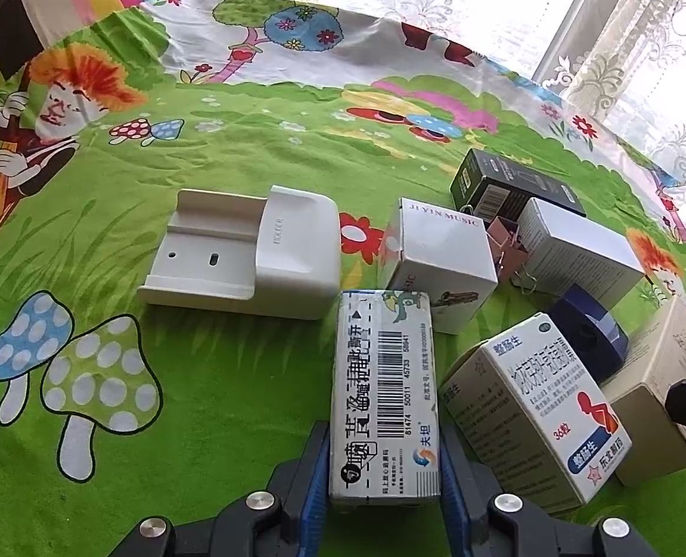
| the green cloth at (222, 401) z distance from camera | 0.122 m. |
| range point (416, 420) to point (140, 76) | 0.384 m. |
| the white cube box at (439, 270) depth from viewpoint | 0.132 m. |
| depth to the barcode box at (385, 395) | 0.109 m. |
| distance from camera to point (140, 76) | 0.287 m. |
